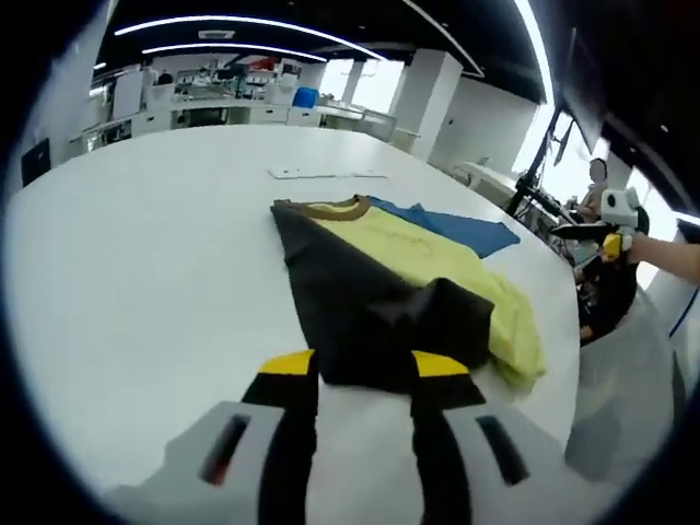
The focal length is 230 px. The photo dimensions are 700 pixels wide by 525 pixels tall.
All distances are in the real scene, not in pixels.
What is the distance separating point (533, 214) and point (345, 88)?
605.8 centimetres

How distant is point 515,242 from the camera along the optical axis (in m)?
0.486

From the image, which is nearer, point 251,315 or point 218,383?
point 218,383

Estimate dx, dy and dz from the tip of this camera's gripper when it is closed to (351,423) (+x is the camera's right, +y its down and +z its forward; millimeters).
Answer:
(-3, 58, -5)

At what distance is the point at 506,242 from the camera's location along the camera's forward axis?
1.508 ft

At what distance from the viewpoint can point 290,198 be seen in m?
0.331

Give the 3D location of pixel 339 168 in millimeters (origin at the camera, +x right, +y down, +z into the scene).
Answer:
(-47, -201, 503)

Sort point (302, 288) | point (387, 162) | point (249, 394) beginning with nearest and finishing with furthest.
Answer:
1. point (249, 394)
2. point (302, 288)
3. point (387, 162)

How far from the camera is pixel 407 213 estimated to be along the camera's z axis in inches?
15.01

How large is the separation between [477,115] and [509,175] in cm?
149.2

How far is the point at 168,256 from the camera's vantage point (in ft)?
0.571

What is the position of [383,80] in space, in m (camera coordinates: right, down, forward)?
(0.587, -4.414, 4.522)

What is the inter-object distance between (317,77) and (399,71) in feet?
9.025

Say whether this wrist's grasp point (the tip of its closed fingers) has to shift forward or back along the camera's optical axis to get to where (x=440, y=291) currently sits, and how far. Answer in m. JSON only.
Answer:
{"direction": "forward", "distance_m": 0.037}

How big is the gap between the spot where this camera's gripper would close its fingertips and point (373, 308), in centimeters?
4.4

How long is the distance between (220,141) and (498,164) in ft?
16.482

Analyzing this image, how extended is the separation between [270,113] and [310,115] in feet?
1.478

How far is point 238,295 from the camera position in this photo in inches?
6.82

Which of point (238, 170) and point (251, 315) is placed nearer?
point (251, 315)

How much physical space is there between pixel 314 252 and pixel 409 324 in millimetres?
106

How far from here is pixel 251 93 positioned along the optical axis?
166.52 inches

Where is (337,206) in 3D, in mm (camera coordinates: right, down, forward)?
(-33, -74, 334)

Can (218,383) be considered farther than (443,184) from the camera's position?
No

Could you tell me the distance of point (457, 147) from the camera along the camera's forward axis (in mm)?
4369

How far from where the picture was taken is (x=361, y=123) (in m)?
2.525

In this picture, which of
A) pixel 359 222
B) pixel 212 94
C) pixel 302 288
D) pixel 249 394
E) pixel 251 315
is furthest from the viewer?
pixel 212 94

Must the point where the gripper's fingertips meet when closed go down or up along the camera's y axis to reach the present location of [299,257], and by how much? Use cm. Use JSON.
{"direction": "up", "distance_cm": 4.9}
